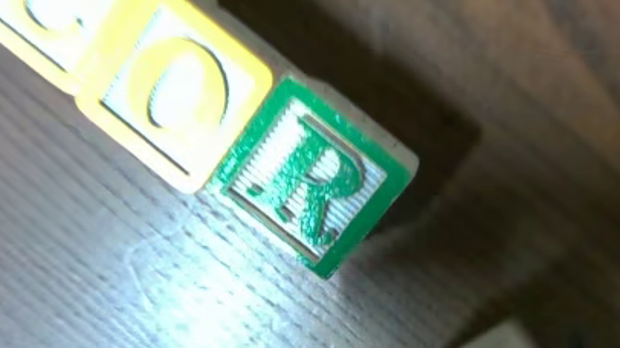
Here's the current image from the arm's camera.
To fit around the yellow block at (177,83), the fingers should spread 30 millimeters.
